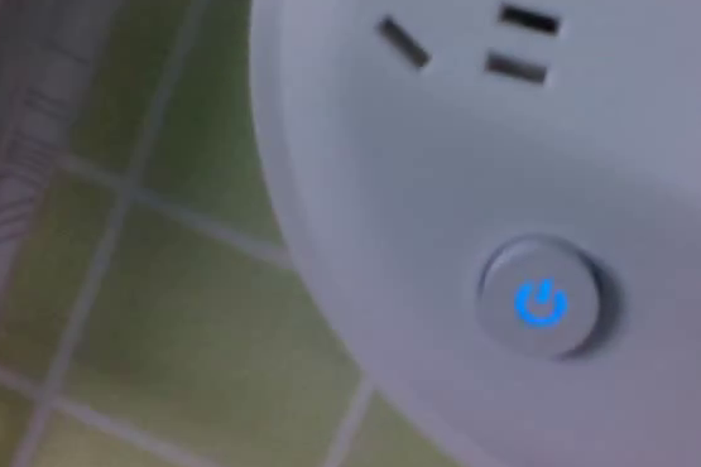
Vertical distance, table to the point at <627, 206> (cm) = 3
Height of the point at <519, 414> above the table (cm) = 3
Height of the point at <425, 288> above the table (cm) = 3
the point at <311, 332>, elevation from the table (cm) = 0
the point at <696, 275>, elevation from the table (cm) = 3
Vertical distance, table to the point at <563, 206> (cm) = 3
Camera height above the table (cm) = 17
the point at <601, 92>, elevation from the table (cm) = 3
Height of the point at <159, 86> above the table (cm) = 0
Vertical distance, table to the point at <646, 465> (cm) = 3
